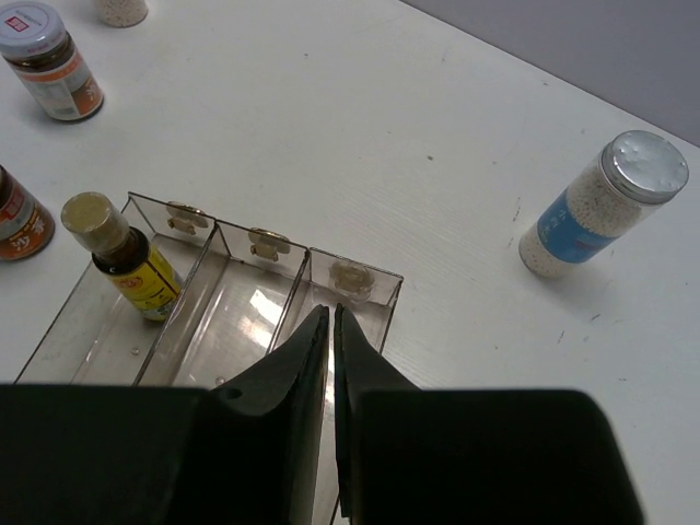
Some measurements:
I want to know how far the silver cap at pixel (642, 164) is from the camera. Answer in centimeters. The camera is 30.1 centimeters from the silver cap at pixel (642, 164).
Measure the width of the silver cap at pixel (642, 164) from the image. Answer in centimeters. Something like 5.7 centimeters.
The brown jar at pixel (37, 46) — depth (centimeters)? I'd estimate 37.9 centimeters.
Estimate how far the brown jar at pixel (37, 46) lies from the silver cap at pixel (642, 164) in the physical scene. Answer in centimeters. About 50.9 centimeters, straight-line.
